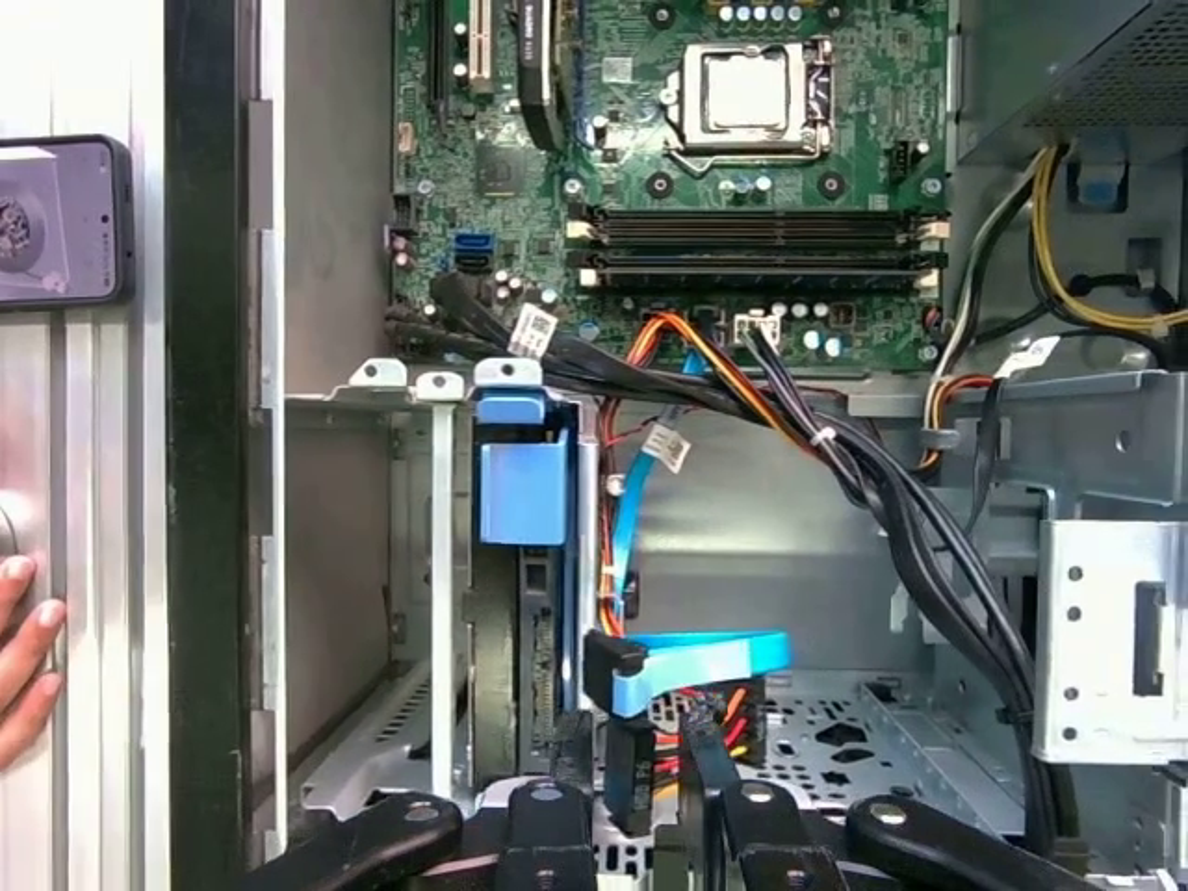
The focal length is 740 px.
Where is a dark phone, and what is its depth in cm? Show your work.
Location: (65, 218)
Endpoints: (63, 135), (68, 304)
Span in the image = √((68 − 63)² + (304 − 135)²) = 169 px
Actual span ≈ 7.9 cm
Distance from the camera = focal length × actual span / span in the image = 740 × 7.9 / 169 = 34.6 cm
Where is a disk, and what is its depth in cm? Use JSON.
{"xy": [518, 494], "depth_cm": 19.2}
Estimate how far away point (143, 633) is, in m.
0.36
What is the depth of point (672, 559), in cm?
34.6
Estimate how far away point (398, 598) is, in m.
0.35
